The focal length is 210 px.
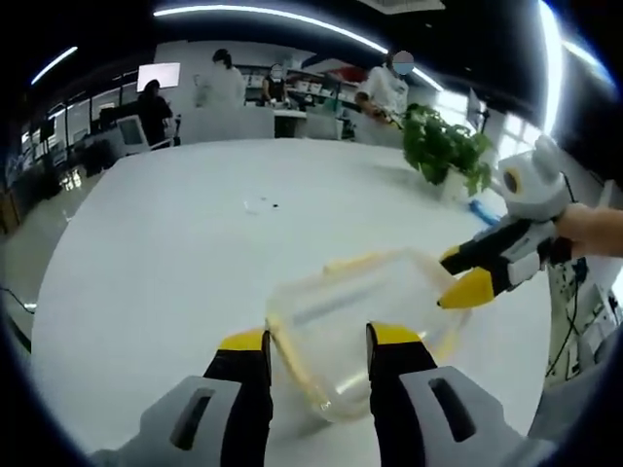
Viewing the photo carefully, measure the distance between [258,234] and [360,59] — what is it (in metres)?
6.09

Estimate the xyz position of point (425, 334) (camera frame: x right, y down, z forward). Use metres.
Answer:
(0.122, 0.114, 0.191)

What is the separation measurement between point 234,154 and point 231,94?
5.331ft

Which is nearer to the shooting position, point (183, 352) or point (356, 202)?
point (183, 352)

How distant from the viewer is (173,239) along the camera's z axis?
251 mm

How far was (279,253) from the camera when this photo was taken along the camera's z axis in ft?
0.90

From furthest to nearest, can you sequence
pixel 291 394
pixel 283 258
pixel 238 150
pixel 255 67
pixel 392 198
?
pixel 255 67, pixel 238 150, pixel 392 198, pixel 283 258, pixel 291 394

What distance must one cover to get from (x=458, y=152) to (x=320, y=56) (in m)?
5.27

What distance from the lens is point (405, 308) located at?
20.4cm

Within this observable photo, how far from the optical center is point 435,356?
6.90 inches

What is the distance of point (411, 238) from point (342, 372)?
29.1 centimetres

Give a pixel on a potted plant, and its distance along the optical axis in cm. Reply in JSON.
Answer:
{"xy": [446, 146], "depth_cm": 49.1}

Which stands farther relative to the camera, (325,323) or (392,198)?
(392,198)

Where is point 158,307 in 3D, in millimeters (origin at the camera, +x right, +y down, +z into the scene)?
(-174, 81, 164)

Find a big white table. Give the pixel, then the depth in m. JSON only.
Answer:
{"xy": [175, 263], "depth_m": 0.220}

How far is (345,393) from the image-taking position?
5.04 inches

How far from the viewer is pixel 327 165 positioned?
2.095 feet

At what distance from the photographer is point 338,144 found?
99.3cm

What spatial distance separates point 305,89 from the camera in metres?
4.10
